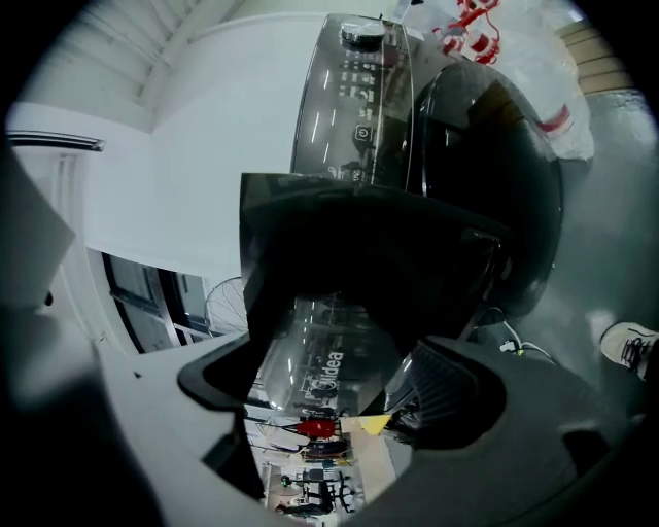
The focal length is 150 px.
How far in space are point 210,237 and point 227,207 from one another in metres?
0.253

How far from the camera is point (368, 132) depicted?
0.146 m

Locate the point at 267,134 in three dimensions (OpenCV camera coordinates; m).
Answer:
(-0.400, -0.786, 0.777)

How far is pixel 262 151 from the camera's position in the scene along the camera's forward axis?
808mm

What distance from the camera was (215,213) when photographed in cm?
89.0

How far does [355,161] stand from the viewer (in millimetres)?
129

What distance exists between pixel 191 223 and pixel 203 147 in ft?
1.800

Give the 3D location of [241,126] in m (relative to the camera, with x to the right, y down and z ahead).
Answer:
(-0.583, -0.870, 0.738)

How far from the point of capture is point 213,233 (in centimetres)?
92.7

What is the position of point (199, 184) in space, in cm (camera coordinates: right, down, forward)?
(-90.9, -51.6, 81.7)

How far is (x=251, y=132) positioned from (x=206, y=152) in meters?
0.353

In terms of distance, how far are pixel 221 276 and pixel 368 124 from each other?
126.4 centimetres

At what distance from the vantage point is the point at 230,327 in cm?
158.1

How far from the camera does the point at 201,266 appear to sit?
98.6 cm

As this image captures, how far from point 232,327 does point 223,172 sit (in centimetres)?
165.3

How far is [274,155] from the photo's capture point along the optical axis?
82.4 centimetres

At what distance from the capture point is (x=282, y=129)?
0.776 metres

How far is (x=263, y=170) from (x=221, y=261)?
697 millimetres

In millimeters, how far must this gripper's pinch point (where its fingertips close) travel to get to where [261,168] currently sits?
1052
